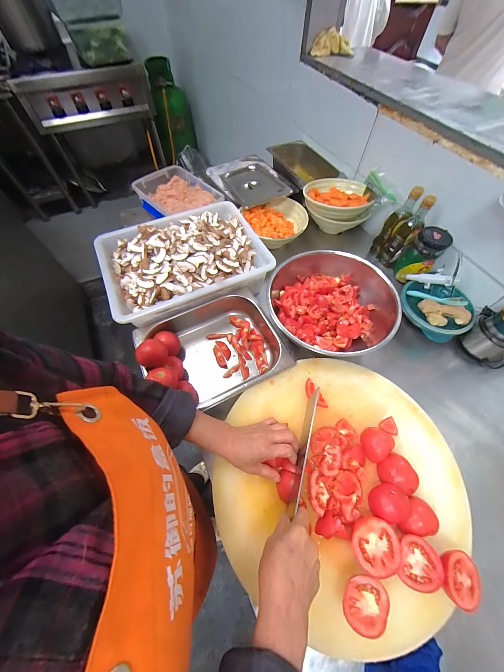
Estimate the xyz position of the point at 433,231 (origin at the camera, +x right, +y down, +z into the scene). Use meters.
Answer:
(0.486, -0.281, 0.645)

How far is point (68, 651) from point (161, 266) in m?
0.600

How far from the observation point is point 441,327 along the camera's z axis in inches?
23.98

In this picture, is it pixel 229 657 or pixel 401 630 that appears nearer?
pixel 229 657

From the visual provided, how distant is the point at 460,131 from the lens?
0.545 metres

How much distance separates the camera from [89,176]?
211.8 centimetres

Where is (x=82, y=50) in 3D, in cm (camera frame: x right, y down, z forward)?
(-107.7, -181.1, 152.9)

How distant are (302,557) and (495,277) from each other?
750mm

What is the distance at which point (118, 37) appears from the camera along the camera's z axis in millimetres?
1595

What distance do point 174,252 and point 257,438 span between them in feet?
1.576

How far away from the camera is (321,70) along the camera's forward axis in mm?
896

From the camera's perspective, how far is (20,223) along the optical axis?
1.228m

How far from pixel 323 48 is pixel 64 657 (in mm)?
1587

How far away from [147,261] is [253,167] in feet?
2.299

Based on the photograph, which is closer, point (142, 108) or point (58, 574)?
point (58, 574)

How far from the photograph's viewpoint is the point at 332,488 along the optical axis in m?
0.427

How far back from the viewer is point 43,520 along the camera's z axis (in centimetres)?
15.7

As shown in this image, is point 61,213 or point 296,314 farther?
point 61,213

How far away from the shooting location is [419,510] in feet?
1.331

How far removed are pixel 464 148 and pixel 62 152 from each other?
2607 mm

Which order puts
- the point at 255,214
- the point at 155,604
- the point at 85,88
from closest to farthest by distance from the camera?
the point at 155,604, the point at 255,214, the point at 85,88

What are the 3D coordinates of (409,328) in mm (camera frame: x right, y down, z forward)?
(460, -22, 700)

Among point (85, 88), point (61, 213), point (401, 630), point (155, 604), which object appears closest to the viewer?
point (155, 604)
